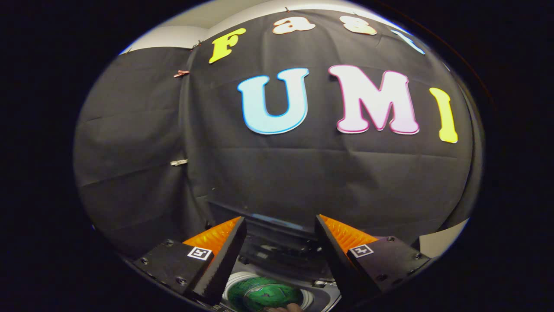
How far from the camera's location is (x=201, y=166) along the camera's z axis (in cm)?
75.6

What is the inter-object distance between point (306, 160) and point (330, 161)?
91 millimetres

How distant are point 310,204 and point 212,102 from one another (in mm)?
758

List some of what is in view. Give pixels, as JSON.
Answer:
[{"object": "washing machine", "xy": [277, 253]}]

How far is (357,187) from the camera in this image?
0.472m

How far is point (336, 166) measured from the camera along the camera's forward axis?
491 millimetres

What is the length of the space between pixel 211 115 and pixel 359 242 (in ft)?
2.632

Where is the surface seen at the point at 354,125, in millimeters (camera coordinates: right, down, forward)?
(263, -146, 439)

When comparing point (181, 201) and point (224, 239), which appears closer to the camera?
point (224, 239)

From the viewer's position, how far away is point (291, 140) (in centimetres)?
53.9

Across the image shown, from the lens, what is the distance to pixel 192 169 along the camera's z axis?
776 mm

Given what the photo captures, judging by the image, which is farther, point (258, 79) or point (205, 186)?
point (205, 186)

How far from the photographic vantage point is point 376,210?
0.448 metres

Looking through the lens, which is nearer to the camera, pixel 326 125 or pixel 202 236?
pixel 202 236

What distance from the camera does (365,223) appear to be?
472 mm

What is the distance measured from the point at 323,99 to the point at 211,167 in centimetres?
67.2

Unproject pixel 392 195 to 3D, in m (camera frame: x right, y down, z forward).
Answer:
(0.444, 0.153, 0.415)

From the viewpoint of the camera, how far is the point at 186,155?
76.7cm
